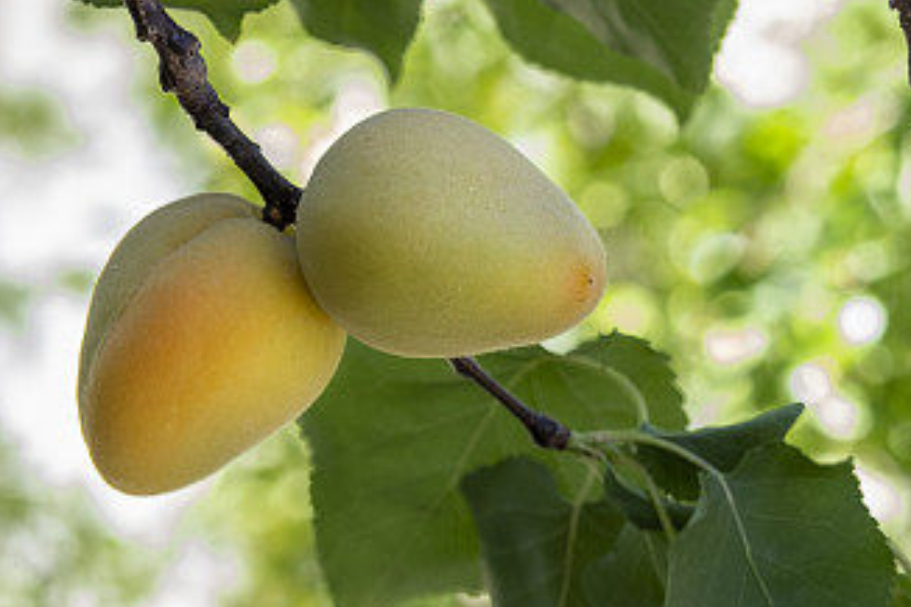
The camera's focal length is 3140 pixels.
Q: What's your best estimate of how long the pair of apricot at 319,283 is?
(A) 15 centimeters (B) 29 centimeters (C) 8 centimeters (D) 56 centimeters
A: (C)
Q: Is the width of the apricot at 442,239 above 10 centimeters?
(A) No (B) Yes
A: (A)
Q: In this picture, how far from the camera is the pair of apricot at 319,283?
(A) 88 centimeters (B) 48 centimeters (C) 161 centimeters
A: (B)
